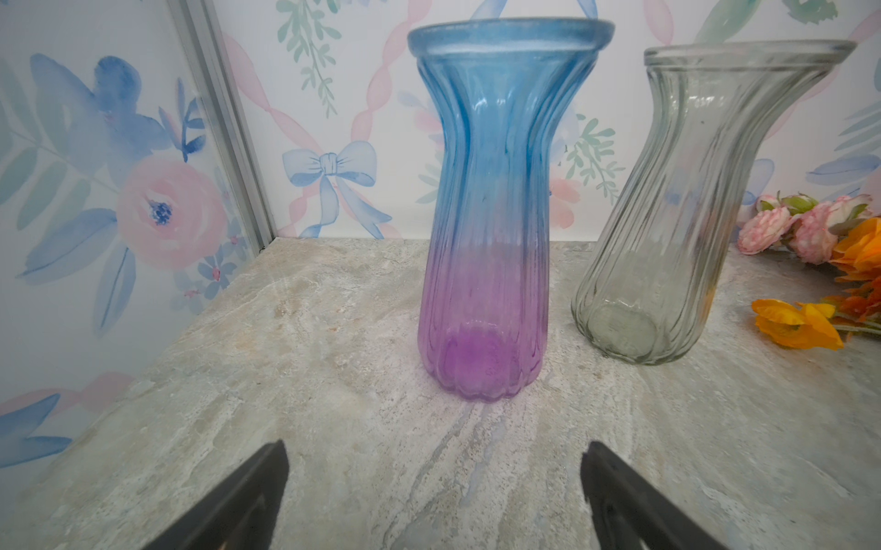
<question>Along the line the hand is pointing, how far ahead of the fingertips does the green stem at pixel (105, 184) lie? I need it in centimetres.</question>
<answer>25.0 centimetres.</answer>
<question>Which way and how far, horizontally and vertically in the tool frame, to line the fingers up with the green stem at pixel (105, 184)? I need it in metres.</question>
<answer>Left: 0.324 metres, up: 0.030 metres.</answer>
